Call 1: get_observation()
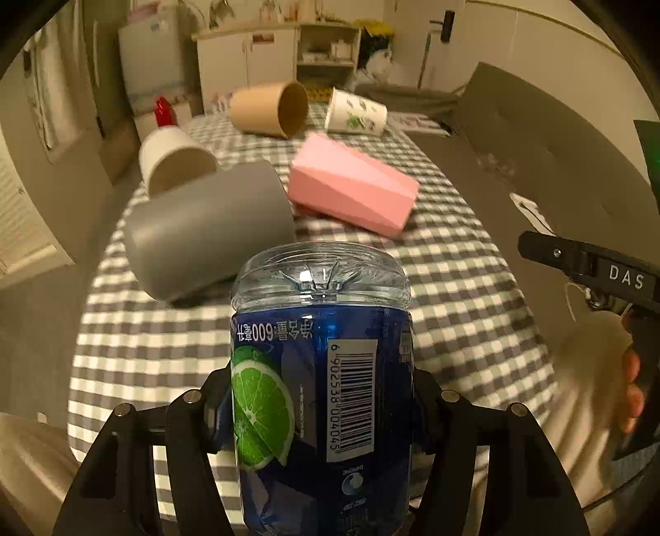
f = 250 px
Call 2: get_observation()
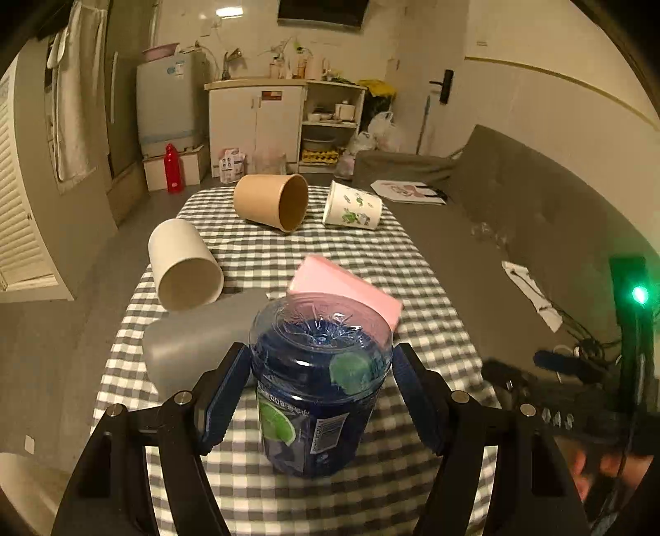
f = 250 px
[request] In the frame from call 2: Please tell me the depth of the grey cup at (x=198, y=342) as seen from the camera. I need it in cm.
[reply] approx. 14.9 centimeters
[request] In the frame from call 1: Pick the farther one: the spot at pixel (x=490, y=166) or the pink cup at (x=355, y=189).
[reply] the spot at pixel (x=490, y=166)
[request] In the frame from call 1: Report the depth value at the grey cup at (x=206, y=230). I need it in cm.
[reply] approx. 12.6 centimeters
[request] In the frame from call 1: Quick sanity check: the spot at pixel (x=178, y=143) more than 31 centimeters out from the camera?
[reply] no
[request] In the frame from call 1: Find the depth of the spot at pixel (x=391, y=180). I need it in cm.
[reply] approx. 17.1 centimeters
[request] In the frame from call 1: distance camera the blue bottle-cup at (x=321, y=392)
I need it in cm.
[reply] approx. 6.6 centimeters
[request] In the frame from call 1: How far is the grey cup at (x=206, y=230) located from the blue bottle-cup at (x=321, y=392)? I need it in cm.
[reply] approx. 10.4 centimeters
